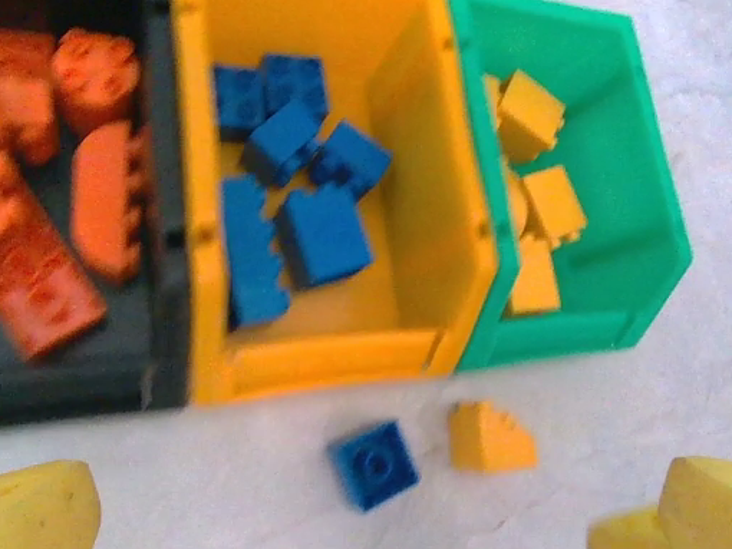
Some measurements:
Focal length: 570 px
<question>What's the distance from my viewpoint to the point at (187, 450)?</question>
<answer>248 mm</answer>
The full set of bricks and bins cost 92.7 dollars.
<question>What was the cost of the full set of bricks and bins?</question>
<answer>The full set cost 92.7 dollars.</answer>
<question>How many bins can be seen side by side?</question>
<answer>Three bins</answer>
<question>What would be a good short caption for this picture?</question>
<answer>Toy building bricks in colourful bins on a pale tabletop.</answer>
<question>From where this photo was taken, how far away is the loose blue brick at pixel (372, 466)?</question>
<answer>260 mm</answer>
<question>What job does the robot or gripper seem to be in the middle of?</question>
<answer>It seems to be sorting toy bricks into separate bins by colour.</answer>
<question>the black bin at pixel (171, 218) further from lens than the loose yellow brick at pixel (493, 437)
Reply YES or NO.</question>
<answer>NO</answer>
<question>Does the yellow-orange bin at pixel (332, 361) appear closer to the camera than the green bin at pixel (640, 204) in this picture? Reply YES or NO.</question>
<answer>YES</answer>
